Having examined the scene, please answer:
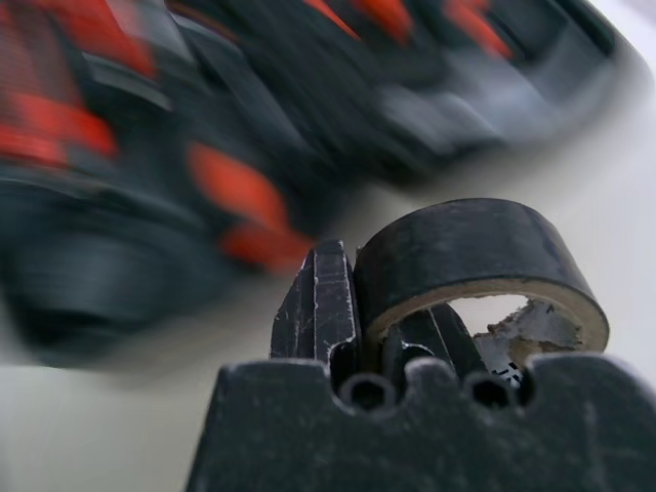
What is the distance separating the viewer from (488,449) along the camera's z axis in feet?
0.16

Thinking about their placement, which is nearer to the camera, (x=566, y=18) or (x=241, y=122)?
(x=241, y=122)

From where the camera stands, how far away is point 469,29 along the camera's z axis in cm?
19.9

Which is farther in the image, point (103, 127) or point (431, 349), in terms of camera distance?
point (103, 127)

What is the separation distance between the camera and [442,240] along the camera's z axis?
75 millimetres

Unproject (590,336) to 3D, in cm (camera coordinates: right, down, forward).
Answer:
(4.9, 1.7, 7.3)

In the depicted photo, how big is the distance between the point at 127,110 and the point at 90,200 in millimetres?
46

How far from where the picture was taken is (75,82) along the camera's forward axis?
0.577ft

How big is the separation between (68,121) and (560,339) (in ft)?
0.62

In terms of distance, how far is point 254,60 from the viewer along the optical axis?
187mm

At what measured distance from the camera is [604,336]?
0.07m

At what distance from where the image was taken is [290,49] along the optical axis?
0.18 metres

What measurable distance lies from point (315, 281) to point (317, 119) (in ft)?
0.37

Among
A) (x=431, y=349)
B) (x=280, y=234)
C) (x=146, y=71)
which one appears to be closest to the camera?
(x=431, y=349)

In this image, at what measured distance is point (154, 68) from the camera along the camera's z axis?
0.601ft

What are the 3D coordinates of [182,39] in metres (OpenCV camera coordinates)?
(-0.068, -0.097, 0.193)

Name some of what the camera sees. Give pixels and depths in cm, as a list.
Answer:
- small dark tape roll (483, 256): 7.0 cm

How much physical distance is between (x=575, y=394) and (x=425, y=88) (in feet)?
0.53
